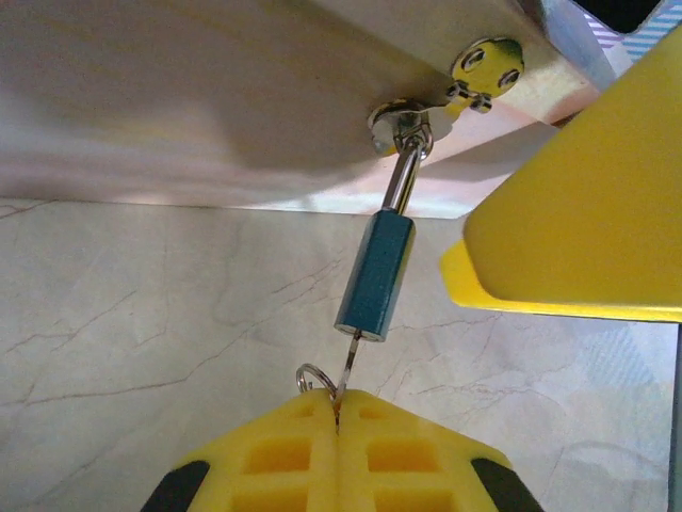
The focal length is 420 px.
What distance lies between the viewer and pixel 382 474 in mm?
60

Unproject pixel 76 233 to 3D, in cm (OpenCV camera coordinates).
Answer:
(-5.9, -0.6, 9.4)

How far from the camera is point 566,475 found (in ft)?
0.63

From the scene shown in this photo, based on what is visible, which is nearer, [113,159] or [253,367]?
[113,159]

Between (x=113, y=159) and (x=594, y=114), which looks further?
(x=113, y=159)

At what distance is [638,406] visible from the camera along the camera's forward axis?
0.941 feet

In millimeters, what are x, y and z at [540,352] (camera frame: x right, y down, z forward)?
(109, 50, 221)

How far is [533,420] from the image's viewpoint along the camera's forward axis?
7.50 inches

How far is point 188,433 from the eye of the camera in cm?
9.4

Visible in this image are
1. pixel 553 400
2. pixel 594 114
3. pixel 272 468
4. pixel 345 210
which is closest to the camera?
pixel 594 114

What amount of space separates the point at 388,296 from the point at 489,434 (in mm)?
116

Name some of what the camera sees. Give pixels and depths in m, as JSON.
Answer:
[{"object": "pink printed tin box", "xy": [213, 96], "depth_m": 0.071}]

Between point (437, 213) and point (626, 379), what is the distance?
214 mm

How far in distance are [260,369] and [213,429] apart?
0.02 metres

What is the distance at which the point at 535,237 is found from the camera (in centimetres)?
6.0

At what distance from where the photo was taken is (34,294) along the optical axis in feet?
0.28

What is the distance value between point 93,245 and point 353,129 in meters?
0.07

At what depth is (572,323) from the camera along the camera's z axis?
26.4 cm
